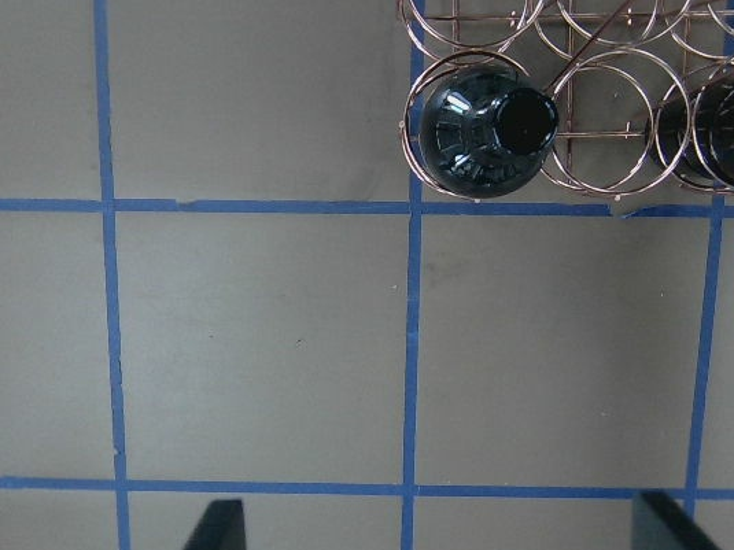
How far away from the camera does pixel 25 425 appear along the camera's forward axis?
21.51 inches

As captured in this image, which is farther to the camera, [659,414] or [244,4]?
[659,414]

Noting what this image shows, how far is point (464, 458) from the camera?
530 mm

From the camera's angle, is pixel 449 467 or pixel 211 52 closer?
pixel 211 52

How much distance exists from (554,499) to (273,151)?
371 millimetres

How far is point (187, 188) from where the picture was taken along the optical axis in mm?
507

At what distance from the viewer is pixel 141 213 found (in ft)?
1.680

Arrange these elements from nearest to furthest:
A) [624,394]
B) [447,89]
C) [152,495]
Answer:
[447,89] → [624,394] → [152,495]

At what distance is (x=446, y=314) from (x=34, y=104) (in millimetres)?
363

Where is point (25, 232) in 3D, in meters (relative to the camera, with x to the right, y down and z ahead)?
(-0.274, -0.034, 0.520)

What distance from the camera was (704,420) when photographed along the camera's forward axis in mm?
514

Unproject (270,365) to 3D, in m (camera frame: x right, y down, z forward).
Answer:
(-0.079, 0.075, 0.527)

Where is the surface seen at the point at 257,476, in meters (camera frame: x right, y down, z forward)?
(-0.093, 0.171, 0.543)

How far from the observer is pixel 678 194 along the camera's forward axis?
1.593 feet

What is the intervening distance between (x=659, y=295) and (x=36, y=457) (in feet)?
1.759

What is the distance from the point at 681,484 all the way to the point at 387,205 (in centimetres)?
34.0

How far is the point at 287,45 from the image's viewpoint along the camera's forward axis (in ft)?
1.592

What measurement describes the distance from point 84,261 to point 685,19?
1.652 feet

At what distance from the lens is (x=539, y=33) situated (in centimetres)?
44.8

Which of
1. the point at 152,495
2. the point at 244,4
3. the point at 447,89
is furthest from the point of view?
the point at 152,495

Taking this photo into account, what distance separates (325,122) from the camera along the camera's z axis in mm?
493

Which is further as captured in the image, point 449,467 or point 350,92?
point 449,467

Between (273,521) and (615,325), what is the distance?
1.086 feet
